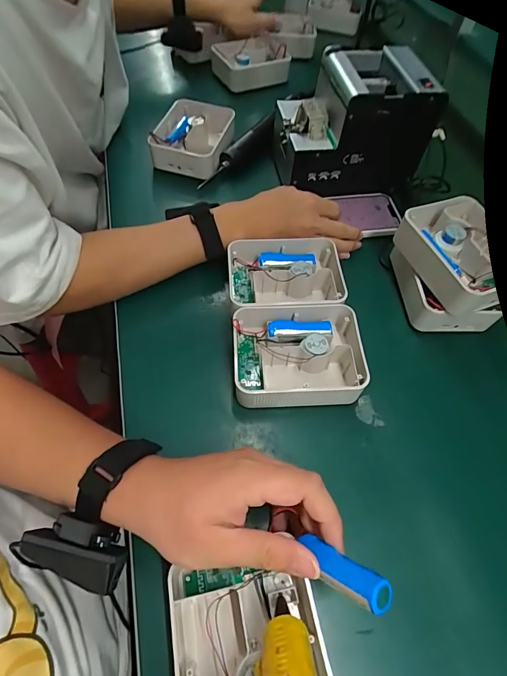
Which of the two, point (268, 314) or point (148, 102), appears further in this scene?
point (148, 102)

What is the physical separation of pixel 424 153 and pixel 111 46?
45.6 cm

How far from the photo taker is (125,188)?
637mm

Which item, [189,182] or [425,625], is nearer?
[425,625]

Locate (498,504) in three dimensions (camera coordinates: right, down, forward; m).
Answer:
(0.230, 0.157, 0.357)

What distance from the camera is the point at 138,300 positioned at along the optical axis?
44.4 cm

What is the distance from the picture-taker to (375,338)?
0.446 m

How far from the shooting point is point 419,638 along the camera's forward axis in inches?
11.57

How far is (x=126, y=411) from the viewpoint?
507 millimetres

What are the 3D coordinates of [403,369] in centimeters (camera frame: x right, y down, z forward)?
(17.3, 3.6, 43.9)

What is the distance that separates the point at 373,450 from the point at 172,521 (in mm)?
210

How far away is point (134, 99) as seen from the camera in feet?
2.563

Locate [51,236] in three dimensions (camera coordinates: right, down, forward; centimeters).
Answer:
(-19.8, -10.0, 37.1)

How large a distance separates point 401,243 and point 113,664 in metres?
0.494

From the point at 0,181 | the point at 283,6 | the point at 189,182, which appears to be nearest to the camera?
the point at 0,181

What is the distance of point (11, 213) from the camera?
0.313 m

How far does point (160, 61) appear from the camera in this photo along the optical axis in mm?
756

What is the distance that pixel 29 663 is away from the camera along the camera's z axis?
0.887 feet

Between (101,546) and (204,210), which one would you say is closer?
(101,546)

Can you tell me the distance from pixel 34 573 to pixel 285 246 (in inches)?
15.83

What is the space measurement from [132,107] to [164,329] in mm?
615

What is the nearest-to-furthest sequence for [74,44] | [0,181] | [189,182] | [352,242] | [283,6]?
[0,181] → [74,44] → [352,242] → [189,182] → [283,6]

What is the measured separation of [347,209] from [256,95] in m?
0.354
